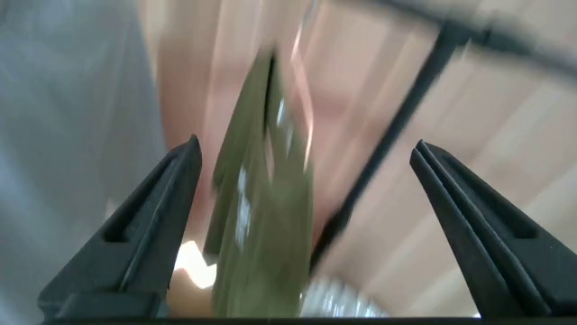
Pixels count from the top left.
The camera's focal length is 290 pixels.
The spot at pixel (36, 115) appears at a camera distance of 36 centimeters.
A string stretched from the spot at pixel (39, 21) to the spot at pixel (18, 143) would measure 16 centimeters.
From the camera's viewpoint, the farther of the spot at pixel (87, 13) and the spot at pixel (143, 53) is the spot at pixel (143, 53).
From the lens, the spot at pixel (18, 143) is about 37 centimeters away.
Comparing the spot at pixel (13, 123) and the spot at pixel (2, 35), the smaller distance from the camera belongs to the spot at pixel (2, 35).
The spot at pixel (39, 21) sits 30 centimeters from the camera.
